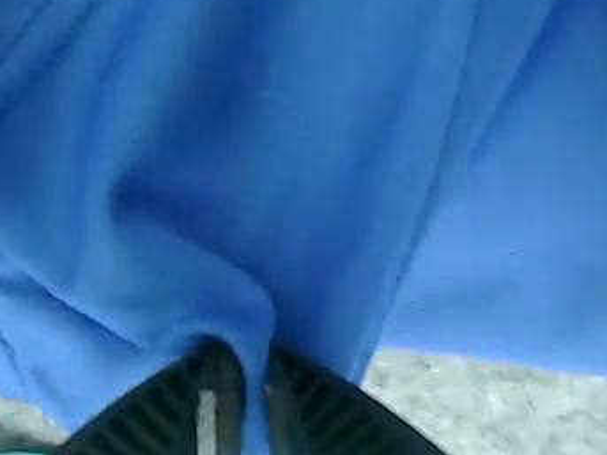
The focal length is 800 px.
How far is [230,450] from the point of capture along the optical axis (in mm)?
122

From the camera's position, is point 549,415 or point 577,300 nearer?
point 577,300

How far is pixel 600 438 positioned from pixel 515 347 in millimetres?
52

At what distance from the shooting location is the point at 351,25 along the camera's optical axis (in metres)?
0.144

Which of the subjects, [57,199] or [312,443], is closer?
[312,443]

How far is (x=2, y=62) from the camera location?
13.7cm

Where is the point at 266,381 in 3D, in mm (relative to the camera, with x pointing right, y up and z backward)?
(-6, -25, -127)

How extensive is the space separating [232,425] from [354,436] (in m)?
0.024

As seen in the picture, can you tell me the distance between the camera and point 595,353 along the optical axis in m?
0.167

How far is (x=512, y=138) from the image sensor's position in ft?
0.511

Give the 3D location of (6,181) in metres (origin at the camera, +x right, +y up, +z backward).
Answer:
(-0.052, 0.008, -0.139)

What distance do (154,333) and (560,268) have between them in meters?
0.082

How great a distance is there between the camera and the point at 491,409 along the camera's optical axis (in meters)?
0.197

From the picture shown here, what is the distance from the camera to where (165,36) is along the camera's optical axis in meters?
0.139

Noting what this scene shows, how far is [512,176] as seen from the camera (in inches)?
6.20

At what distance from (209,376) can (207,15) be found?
0.205ft

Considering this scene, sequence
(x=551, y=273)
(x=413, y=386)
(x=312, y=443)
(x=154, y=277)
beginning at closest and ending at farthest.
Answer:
(x=312, y=443) < (x=154, y=277) < (x=551, y=273) < (x=413, y=386)

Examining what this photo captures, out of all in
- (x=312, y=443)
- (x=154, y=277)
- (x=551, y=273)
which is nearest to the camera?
(x=312, y=443)

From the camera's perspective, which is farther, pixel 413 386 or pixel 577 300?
pixel 413 386

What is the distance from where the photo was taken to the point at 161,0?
139 millimetres

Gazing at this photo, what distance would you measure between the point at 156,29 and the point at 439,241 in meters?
0.068

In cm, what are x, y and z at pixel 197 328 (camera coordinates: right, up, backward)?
(-1.8, -1.7, -13.4)
